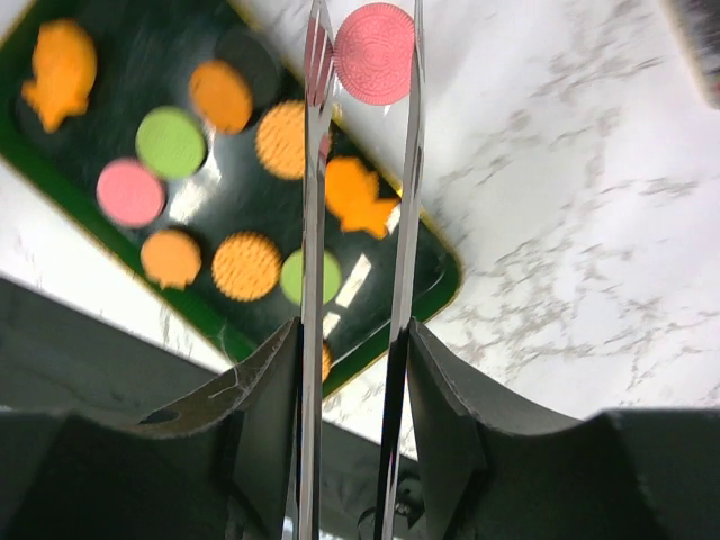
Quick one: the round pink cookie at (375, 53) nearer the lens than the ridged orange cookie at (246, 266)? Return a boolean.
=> true
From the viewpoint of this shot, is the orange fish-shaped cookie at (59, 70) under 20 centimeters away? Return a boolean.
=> false
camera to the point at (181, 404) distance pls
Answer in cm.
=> 8.2 centimeters
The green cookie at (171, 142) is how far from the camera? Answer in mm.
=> 288 millimeters
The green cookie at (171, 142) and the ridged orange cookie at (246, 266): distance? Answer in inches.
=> 3.8 inches
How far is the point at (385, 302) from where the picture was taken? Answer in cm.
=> 33.9 centimeters
